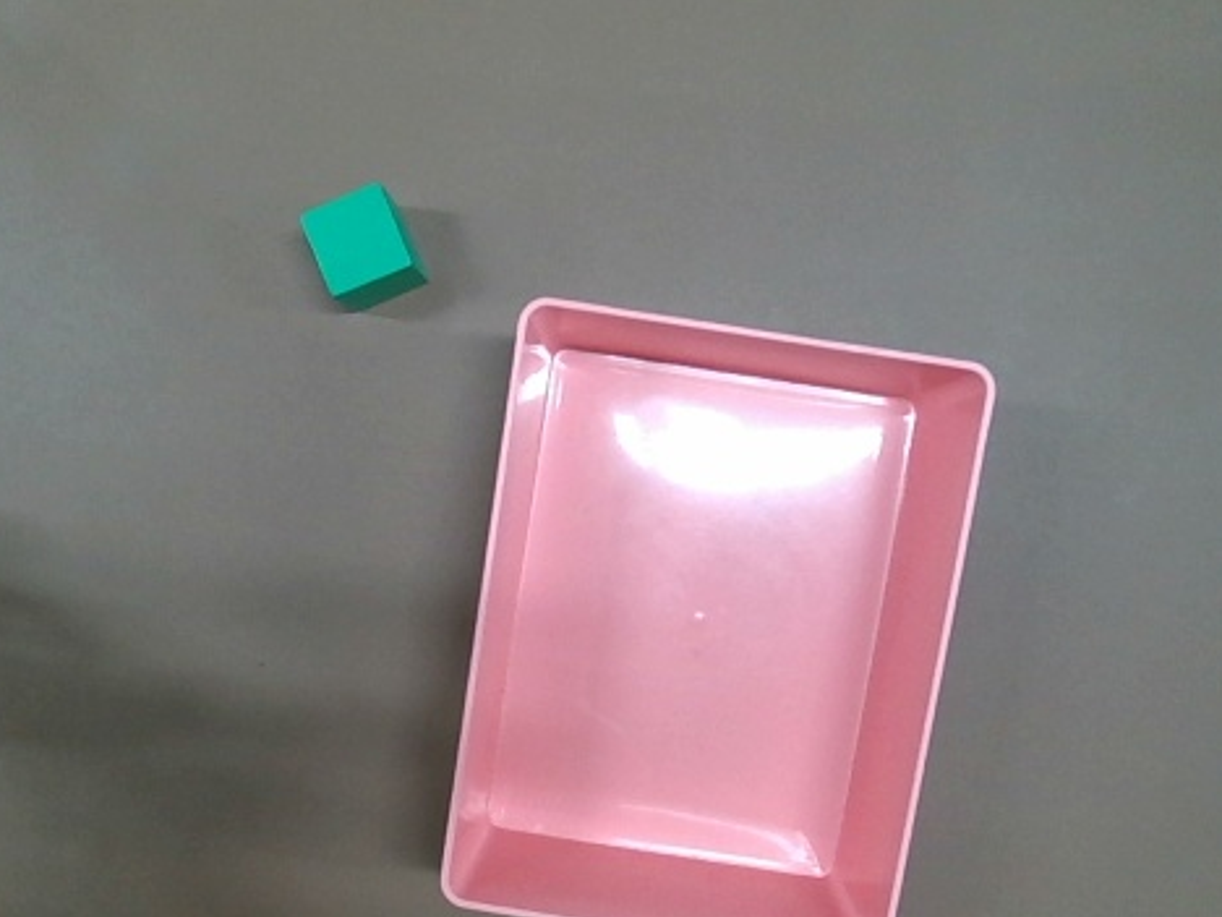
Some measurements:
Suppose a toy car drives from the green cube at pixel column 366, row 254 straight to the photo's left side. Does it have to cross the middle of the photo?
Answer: no
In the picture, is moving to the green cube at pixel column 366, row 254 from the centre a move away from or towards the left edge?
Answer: towards
